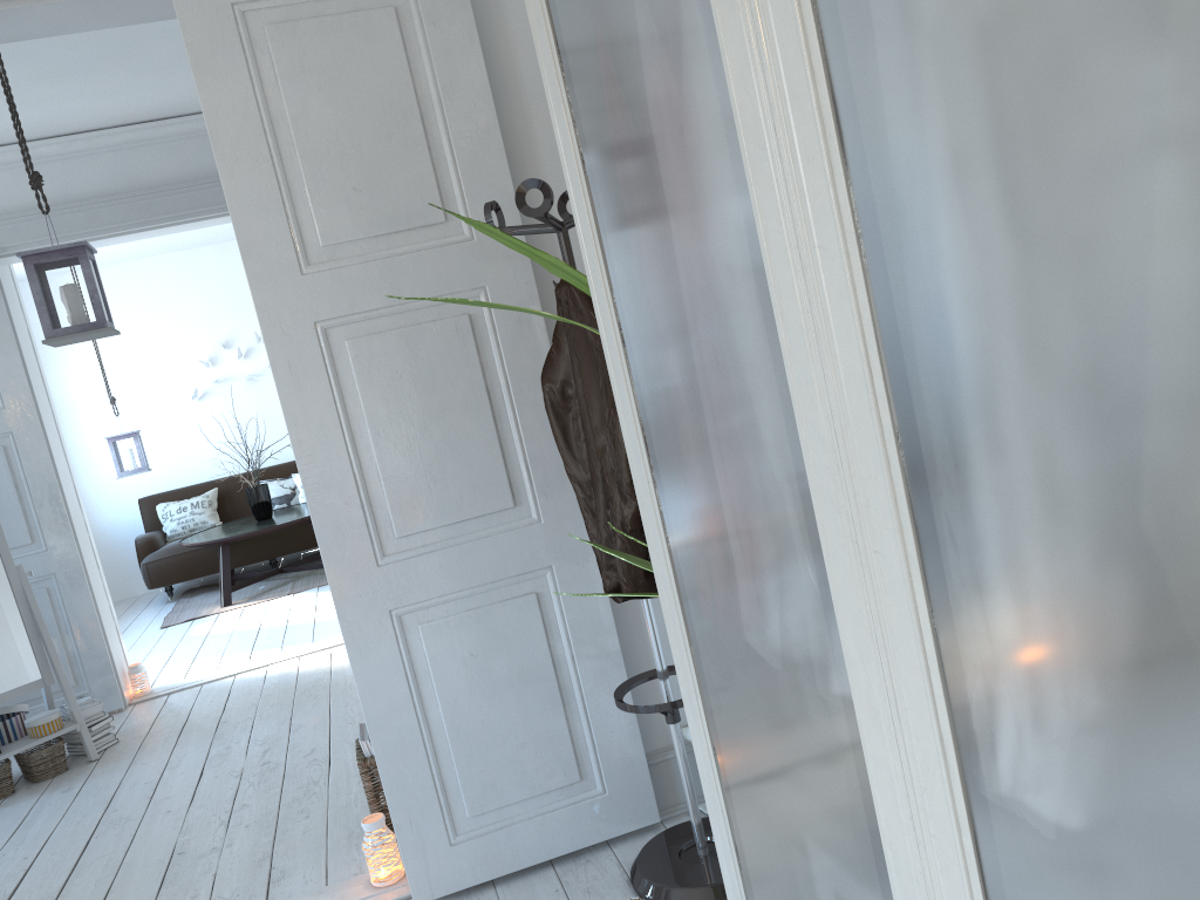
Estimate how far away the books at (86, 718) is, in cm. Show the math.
Opposite edges: (62, 716), (108, 715)
True size ≈ 20.9 cm
Apparent size = √((108 − 62)² + (716 − 715)²) = 46 px
Focal length ≈ 1040 px
Depth = focal length × true size ÷ apparent size = 1040 × 20.9 ÷ 46 = 472.5 cm
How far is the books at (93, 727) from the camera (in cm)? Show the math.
Opposite edges: (64, 736), (114, 730)
True size ≈ 22.8 cm
Apparent size = √((114 − 64)² + (736 − 730)²) = 50 px
Depth = focal length × true size ÷ apparent size = 1040 × 22.8 ÷ 50 = 474.2 cm
